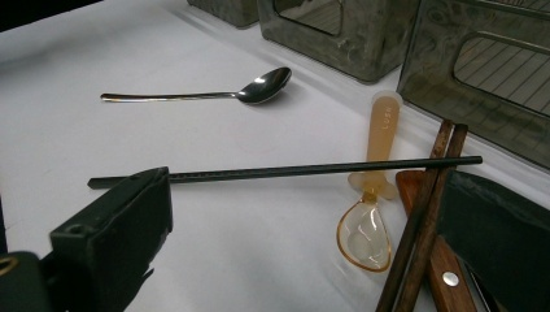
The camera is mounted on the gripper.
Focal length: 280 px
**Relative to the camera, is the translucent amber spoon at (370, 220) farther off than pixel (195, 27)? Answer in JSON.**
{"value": false}

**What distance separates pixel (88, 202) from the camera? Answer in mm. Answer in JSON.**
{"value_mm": 187}

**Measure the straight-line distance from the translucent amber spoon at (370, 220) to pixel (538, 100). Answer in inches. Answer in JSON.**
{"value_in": 6.2}

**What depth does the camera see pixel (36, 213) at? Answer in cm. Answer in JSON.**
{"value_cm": 18.6}

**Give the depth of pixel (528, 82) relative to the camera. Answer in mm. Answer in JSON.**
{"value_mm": 204}

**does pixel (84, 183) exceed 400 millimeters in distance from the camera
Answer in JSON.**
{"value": false}

